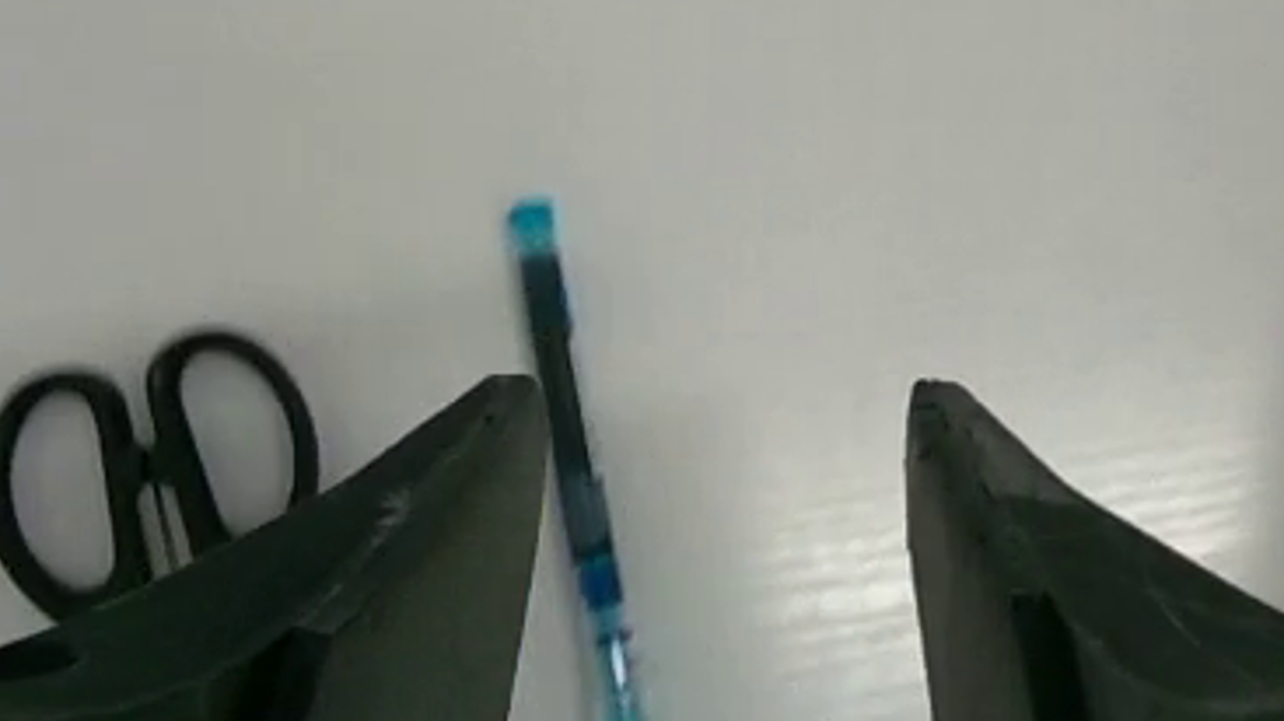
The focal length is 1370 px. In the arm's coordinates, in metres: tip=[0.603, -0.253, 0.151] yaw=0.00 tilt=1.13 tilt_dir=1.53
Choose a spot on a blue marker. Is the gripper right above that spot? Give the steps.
Blue marker: pixel (610, 670)
Spot straight below the gripper: (683, 490)
Error right in the image ≈ -0.014 m
Error up in the image ≈ -0.035 m
Image right, in the arm's axes = (cos(yaw), sin(yaw)) = (cos(0.00), sin(0.00)) = (1.000, 0.000)
Image up, in the arm's axes = (-sin(yaw), cos(yaw)) = (0.000, 1.000)
Move = error right * image right + error up * image up = -0.014 * (1.000, 0.000) + (-0.035) * (0.000, 1.000) = (-0.014, -0.035) m
New position = tip + move = (0.603, -0.253) + (-0.014, -0.035) = (0.589, -0.288) m
Length of the move = sqrt((-0.014)^2 + (-0.035)^2) = 0.038 m
Lined up (within 0.02 m)? 0.038 >= 0.02, so no
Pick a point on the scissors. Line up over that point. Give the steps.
Scissors: pixel (138, 463)
Spot straight below the gripper: (683, 490)
Error right in the image ≈ -0.107 m
Error up in the image ≈ 0.004 m
Image right, in the arm's axes = (cos(yaw), sin(yaw)) = (cos(0.00), sin(0.00)) = (1.000, 0.000)
Image up, in the arm's axes = (-sin(yaw), cos(yaw)) = (0.000, 1.000)
Move = error right * image right + error up * image up = -0.107 * (1.000, 0.000) + 0.004 * (0.000, 1.000) = (-0.107, 0.004) m
New position = tip + move = (0.603, -0.253) + (-0.107, 0.004) = (0.496, -0.249) m
Length of the move = sqrt((-0.107)^2 + 0.004^2) = 0.107 m
Lined up already (within 0.02 m)? 0.107 >= 0.02, so no
